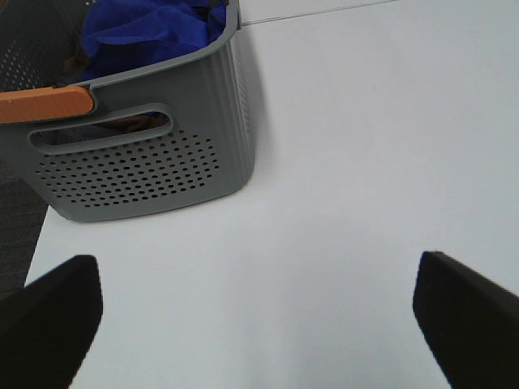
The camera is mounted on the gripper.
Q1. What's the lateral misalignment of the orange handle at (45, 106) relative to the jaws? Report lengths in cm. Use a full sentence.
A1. The off-center distance of the orange handle at (45, 106) from the gripper centerline is 15.7 centimeters to the left.

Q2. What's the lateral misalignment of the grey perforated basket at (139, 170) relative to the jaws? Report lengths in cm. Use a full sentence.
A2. The off-center distance of the grey perforated basket at (139, 170) from the gripper centerline is 11.0 centimeters to the left.

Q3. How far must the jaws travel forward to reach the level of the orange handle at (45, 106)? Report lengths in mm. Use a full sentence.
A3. In the gripper's forward direction, the gap from the tips to the orange handle at (45, 106) measures 203 millimeters.

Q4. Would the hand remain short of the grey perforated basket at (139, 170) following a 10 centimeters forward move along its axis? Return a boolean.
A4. true

